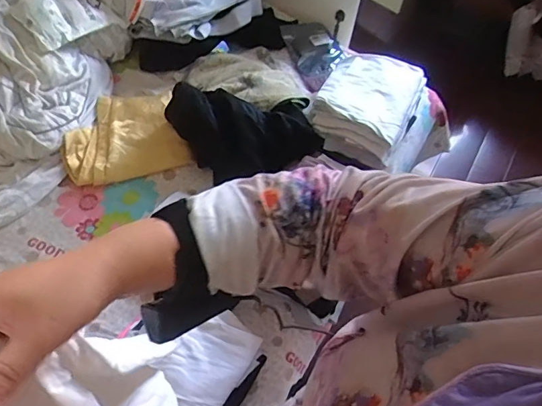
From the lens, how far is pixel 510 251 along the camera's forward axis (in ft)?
0.815

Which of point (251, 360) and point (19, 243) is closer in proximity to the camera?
point (251, 360)

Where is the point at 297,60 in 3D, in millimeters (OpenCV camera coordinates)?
(75, -404, 1312)

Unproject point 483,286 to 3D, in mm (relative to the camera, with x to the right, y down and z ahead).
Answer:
(118, 46, 255)

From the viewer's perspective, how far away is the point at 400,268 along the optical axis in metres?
0.324

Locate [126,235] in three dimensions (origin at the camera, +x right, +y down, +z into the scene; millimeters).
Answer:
(-101, 22, 322)

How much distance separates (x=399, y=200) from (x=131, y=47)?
1091 millimetres

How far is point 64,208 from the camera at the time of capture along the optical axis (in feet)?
3.456

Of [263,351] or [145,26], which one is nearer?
[263,351]

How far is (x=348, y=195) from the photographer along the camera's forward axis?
1.183 feet

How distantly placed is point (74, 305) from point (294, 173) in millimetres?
195

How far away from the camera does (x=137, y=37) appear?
46.88 inches

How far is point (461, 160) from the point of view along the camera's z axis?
217.8cm

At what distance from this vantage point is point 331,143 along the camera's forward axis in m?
1.106

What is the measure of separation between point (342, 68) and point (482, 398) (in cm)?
109.4

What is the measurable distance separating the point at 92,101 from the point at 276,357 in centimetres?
76.3

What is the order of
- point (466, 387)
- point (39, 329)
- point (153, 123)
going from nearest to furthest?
point (466, 387) < point (39, 329) < point (153, 123)

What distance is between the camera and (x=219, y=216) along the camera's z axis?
0.341 meters

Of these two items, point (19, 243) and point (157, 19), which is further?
point (157, 19)

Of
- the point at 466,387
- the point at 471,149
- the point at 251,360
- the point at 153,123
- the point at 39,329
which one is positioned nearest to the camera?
the point at 466,387

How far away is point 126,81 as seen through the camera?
4.034 feet

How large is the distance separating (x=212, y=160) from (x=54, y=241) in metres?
0.394

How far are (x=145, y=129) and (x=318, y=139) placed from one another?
42.9 centimetres
